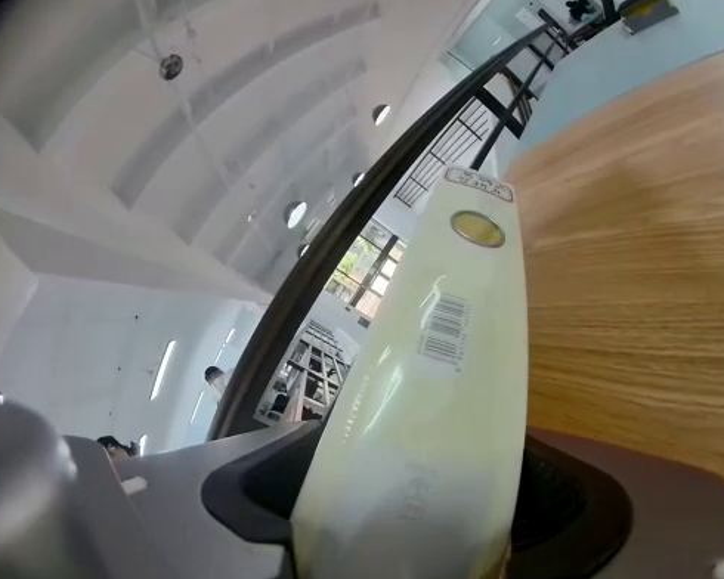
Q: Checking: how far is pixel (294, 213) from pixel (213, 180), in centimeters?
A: Roughly 147.3 centimeters.
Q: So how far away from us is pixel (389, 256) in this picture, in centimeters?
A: It's 755.2 centimeters away.
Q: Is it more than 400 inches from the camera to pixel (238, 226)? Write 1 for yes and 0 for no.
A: 0
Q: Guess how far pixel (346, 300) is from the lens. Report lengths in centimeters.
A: That's 719.4 centimeters.
